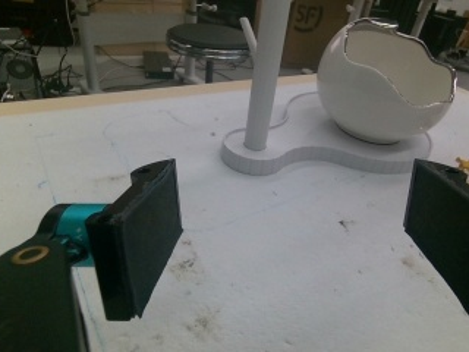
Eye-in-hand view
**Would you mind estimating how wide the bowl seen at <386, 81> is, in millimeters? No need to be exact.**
Something like 127mm.

